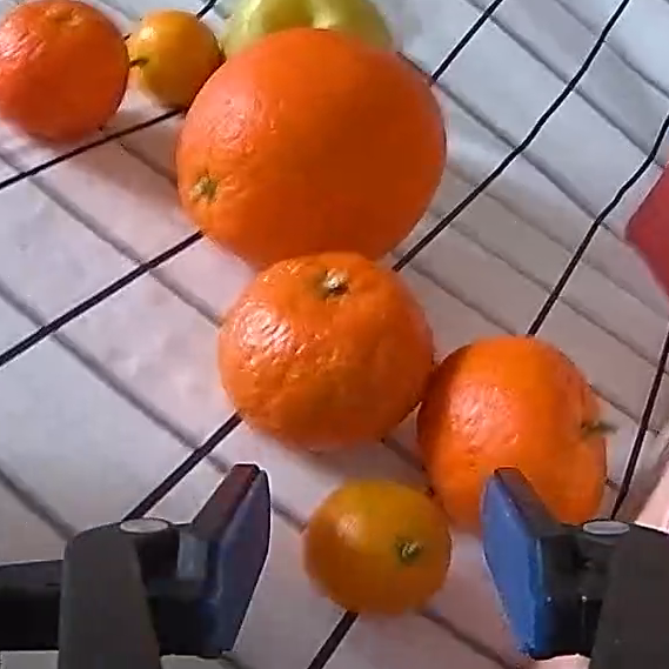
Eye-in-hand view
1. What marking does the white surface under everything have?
It has dark lines running across it in a grid, along with fainter grey ones.
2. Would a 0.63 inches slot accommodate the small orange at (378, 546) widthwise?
no
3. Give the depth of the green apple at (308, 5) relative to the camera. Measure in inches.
10.9
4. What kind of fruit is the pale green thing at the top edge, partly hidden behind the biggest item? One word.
Apple
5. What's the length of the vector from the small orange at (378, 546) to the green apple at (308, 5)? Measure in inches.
7.2
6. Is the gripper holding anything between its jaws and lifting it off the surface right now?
No, nothing's lifted.
